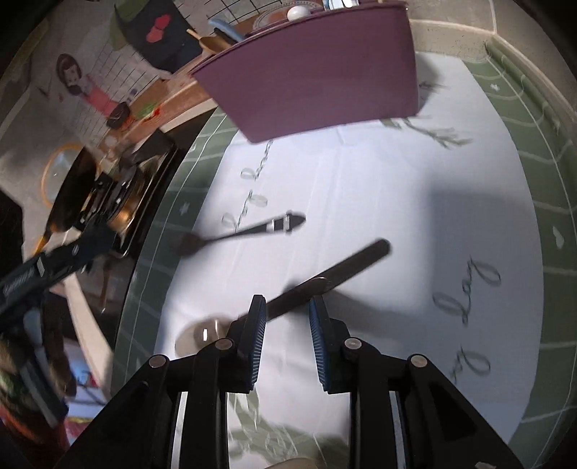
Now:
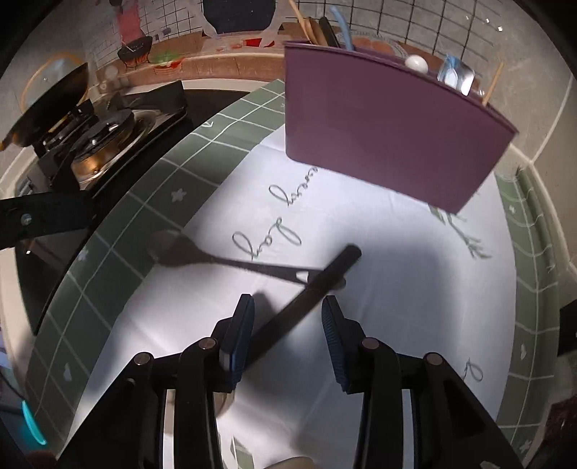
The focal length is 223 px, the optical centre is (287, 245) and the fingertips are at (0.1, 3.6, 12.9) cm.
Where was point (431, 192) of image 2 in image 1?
[374, 108]
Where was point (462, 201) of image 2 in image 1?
[412, 101]
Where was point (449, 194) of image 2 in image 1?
[395, 101]
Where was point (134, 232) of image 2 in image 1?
[163, 246]
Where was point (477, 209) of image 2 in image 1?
[445, 102]
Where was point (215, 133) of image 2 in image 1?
[199, 152]
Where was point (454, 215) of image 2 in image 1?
[413, 117]
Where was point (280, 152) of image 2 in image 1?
[245, 143]
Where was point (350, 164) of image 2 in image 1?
[294, 123]
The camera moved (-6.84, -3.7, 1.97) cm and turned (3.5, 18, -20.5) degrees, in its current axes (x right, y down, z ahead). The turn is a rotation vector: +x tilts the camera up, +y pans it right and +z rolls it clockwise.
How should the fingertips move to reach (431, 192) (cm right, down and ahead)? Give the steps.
Match in image 1: (374, 108)
Lens distortion: large, but it mostly cancels out here
Without the rotation = (374, 108) rotated by (-3.5, -18, 20.5) degrees = (334, 160)
Shift in x = 334 − 431 = -97 px
Pixels from centre = 334 − 287 = 47 px
Depth = (focal length × move right − pixels from centre × move ahead) ÷ shift = (223 × (-6.84) − 47 × 1.97) ÷ (-97) = (-1525.32 − 92.59) ÷ (-97) = -1617.91 ÷ (-97) = 16.7 cm
Right of the camera ≈ 13.0 cm
Down from the camera ≈ -4.7 cm
Offset = (right, down, depth) − fingertips = (13.0, -4.7, 16.7) − (0.1, 3.6, 12.9) = (12.9, -8.3, 3.8) cm
Would closing now pinch that exact spot? no
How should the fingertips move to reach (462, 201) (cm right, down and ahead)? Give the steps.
Match in image 1: (412, 101)
Lens distortion: too large to triangulate
Estimated depth ≈ 15.1 cm
Right of the camera ≈ 15.6 cm
Down from the camera ≈ -3.9 cm
Offset = (right, down, depth) − fingertips = (15.6, -3.9, 15.1) − (0.1, 3.6, 12.9) = (15.5, -7.5, 2.2) cm
Would closing now pinch that exact spot? no
